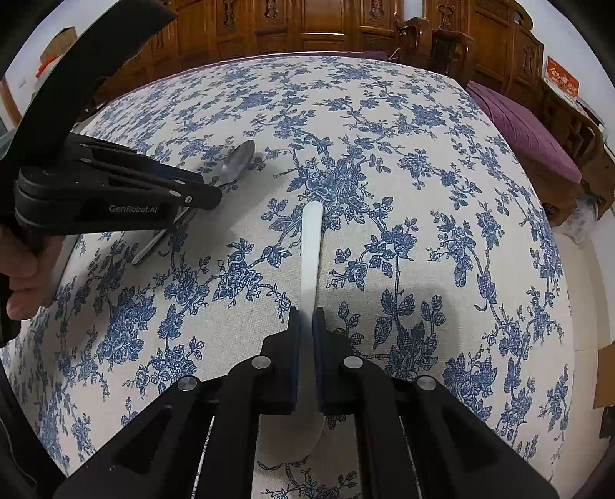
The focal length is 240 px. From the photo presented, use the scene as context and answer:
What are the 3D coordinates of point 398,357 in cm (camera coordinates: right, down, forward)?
(5.0, 5.4, 11.5)

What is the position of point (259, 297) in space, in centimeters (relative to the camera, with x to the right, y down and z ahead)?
(-2.8, 2.3, 13.7)

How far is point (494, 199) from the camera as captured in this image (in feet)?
0.54

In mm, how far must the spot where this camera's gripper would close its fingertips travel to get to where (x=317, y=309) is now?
11

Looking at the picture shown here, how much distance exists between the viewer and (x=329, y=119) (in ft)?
0.74

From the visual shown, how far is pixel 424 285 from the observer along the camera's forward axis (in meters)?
0.13

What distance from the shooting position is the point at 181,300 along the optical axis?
0.14 m

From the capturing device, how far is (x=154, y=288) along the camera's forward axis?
0.470 ft

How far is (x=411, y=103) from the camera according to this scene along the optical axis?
0.25m

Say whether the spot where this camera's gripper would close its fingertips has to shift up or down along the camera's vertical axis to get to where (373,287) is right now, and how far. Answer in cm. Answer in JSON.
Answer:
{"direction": "up", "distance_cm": 2.0}

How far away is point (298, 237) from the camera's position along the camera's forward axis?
0.15 m

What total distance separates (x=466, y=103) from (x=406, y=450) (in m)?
0.47

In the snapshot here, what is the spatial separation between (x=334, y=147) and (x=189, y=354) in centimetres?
20.1

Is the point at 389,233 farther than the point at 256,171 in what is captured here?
No

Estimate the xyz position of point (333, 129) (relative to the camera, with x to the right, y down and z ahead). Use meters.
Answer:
(0.028, -0.132, 0.215)

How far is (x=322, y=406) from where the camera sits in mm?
67

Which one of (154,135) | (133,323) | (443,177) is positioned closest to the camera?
(133,323)

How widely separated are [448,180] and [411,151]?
0.05 meters

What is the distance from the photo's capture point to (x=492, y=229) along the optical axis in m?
0.15

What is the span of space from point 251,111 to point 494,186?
0.948 ft

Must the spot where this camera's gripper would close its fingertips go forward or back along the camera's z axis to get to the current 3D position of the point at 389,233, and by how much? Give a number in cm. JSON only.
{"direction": "forward", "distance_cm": 2.3}

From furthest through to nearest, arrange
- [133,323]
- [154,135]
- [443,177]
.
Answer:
[154,135], [443,177], [133,323]

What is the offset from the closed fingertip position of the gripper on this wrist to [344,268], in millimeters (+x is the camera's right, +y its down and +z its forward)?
(22, -31, 13)

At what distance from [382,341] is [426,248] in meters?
0.07

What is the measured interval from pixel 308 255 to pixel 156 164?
13.1 cm

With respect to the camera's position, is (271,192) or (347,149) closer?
(271,192)
